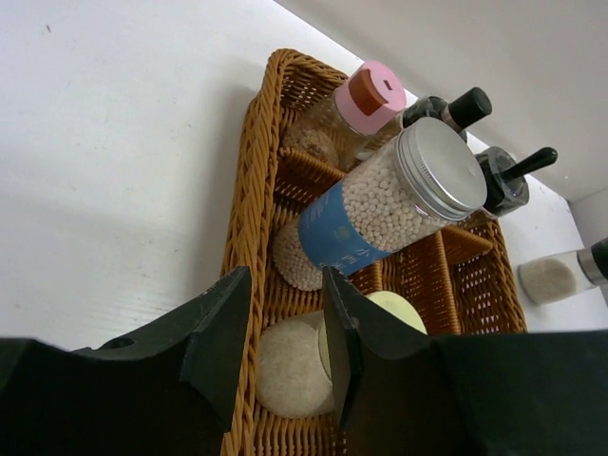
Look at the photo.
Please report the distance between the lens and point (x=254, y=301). 208 mm
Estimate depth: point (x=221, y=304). 101 mm
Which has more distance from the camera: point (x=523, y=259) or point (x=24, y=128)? point (x=523, y=259)
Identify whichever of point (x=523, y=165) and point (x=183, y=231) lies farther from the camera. point (x=523, y=165)
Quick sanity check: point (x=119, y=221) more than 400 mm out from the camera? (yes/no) no
